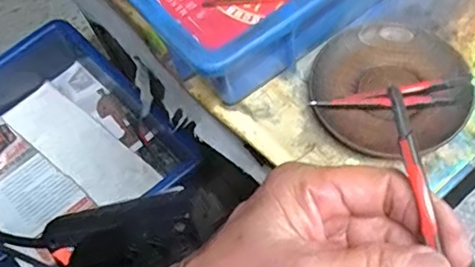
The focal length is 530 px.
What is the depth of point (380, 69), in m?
0.384
